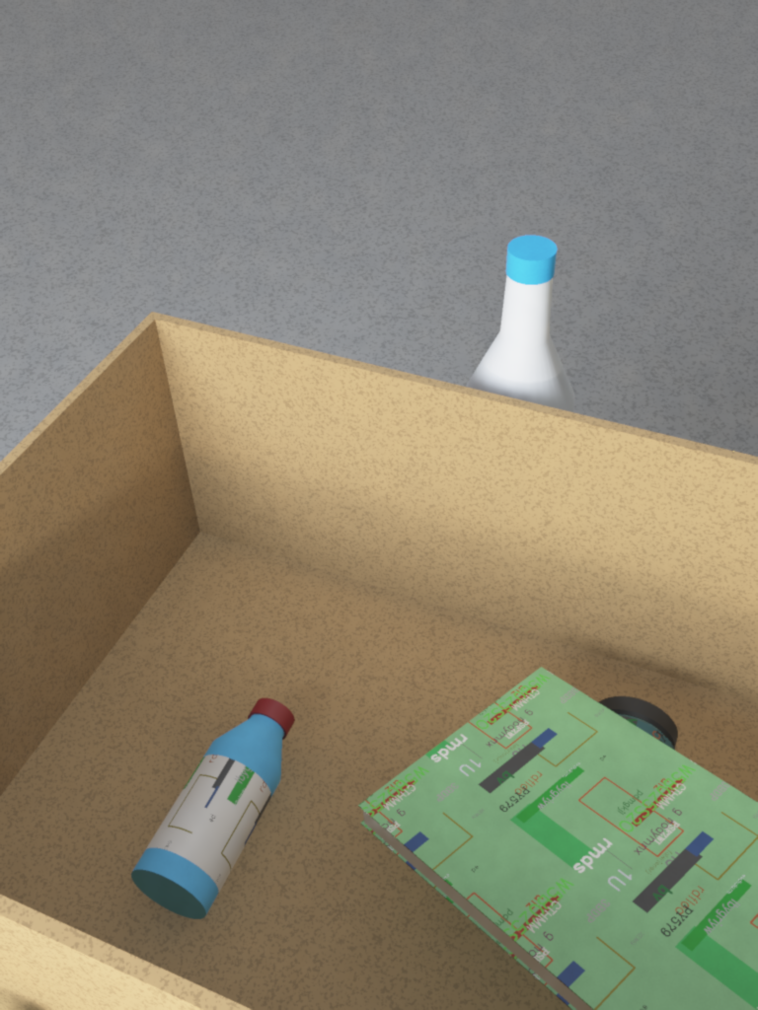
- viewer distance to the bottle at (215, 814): 25.2 in
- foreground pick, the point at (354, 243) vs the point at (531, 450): the point at (531, 450)
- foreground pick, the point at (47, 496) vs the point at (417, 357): the point at (47, 496)
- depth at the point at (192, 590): 33.0 in
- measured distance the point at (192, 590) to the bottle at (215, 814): 9.3 in
